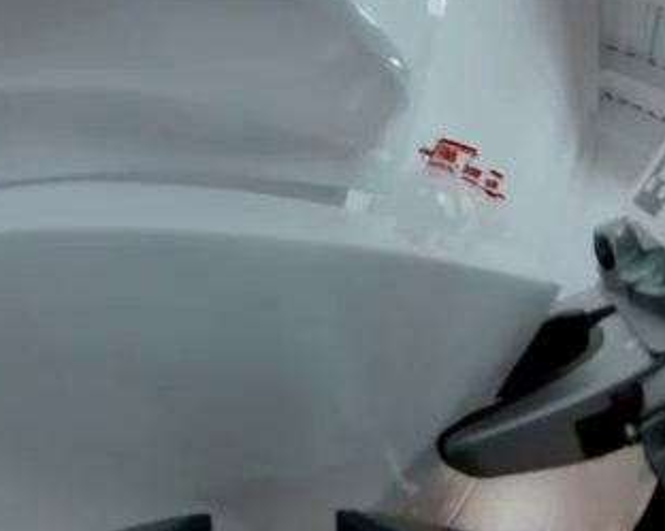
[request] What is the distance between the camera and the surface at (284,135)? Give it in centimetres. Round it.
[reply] about 12 cm
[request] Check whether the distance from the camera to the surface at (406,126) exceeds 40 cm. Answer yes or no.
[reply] no
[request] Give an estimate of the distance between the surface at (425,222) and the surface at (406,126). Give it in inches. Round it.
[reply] about 27 in
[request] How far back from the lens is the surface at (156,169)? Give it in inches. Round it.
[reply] about 4 in
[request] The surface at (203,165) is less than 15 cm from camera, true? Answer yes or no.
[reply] yes
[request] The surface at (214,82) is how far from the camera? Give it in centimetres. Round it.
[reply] about 8 cm
